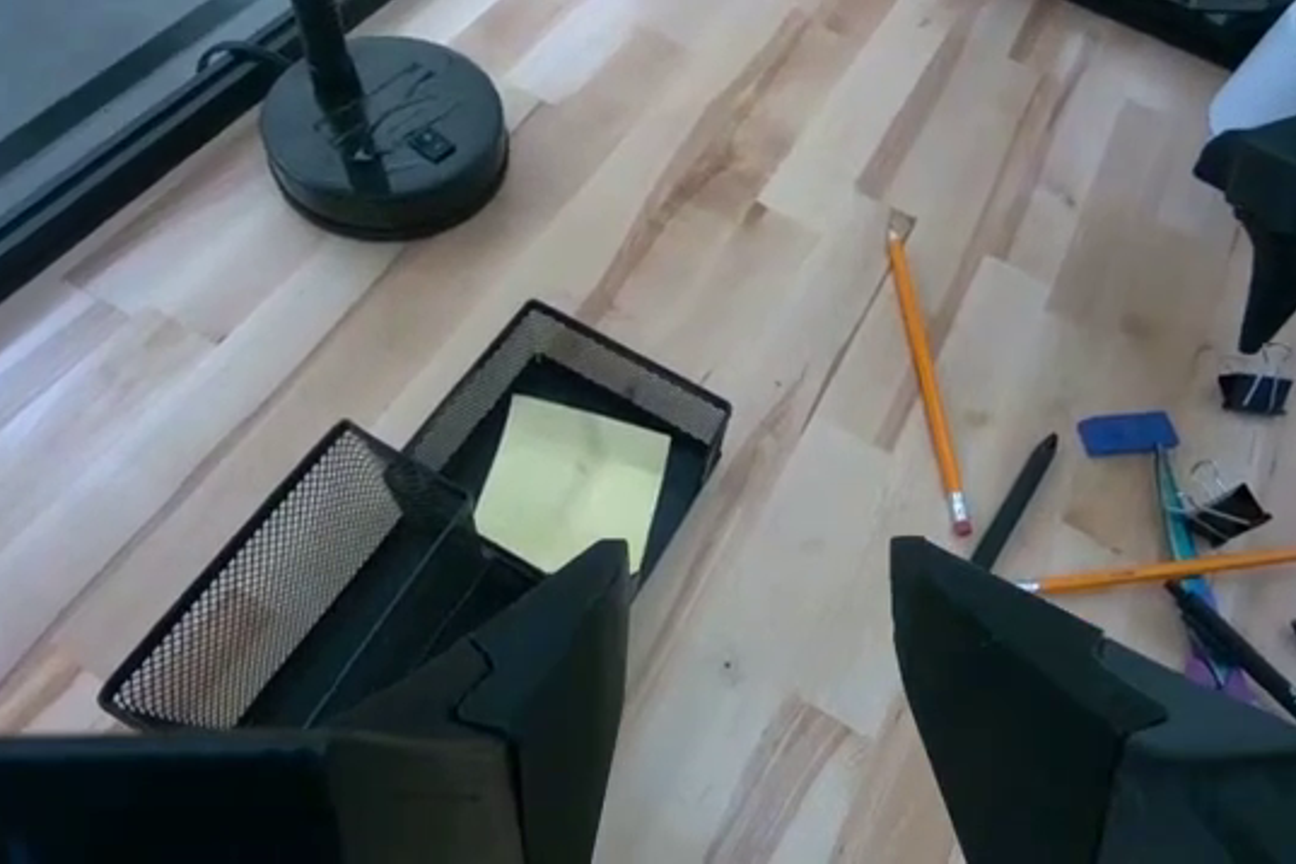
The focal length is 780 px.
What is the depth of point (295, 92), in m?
0.42
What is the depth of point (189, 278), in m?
0.39
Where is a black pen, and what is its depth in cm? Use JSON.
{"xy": [1200, 619], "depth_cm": 35.4}
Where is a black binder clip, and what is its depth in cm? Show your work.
Pixel: (1253, 392)
Edge pixels: (1217, 380), (1289, 380)
Apparent size = 1289 - 1217 = 72 px
Actual size ≈ 4.0 cm
Distance from the camera = focal length * actual size / apparent size = 780 * 4.0 / 72 = 43.3 cm
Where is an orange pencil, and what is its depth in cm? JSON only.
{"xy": [894, 240], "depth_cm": 44.8}
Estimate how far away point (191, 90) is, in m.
0.42
